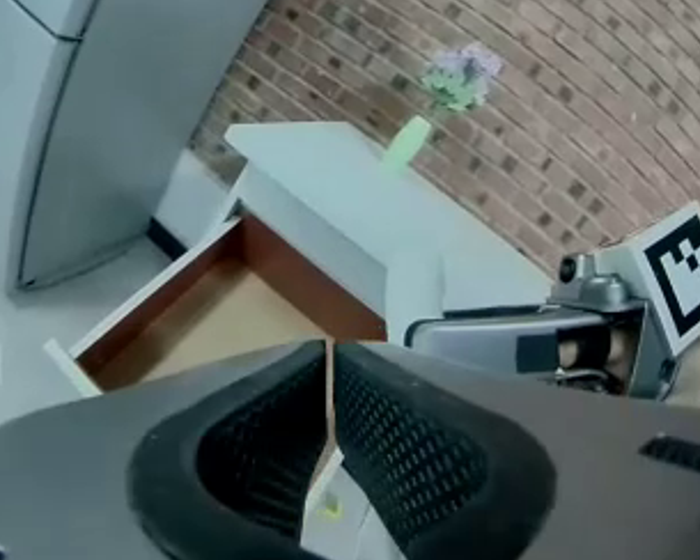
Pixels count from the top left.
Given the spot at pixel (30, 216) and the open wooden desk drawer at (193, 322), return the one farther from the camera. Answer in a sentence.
Between the spot at pixel (30, 216) and the open wooden desk drawer at (193, 322), the greater distance from the camera belongs to the spot at pixel (30, 216).
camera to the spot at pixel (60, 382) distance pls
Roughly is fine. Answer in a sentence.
Seen from the camera, the spot at pixel (60, 382) lies at a depth of 71 centimeters.
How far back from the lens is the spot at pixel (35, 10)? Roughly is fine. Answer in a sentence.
The camera depth at the spot at pixel (35, 10) is 32 centimeters.
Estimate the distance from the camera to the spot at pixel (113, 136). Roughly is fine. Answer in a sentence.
From the lens, the spot at pixel (113, 136) is about 65 centimeters away.
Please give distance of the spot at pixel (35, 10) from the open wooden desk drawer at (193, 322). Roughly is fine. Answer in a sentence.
Between the spot at pixel (35, 10) and the open wooden desk drawer at (193, 322), the distance is 59 centimeters.
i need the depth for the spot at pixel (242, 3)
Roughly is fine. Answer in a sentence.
The spot at pixel (242, 3) has a depth from the camera of 65 centimeters.
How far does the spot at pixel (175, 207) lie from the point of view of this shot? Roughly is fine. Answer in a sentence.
The spot at pixel (175, 207) is at a depth of 112 centimeters.
